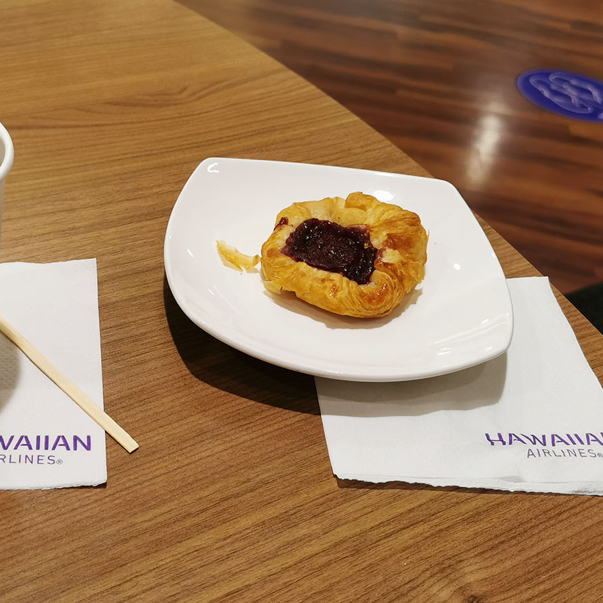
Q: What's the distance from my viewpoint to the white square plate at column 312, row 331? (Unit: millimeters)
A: 385 millimeters
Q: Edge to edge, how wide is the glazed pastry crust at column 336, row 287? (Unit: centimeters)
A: 6.7 centimeters
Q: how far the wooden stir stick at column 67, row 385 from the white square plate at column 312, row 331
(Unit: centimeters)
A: 9.9 centimeters
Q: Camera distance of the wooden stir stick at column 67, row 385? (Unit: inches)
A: 14.3 inches
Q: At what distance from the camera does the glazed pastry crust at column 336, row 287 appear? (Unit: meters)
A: 0.385 meters
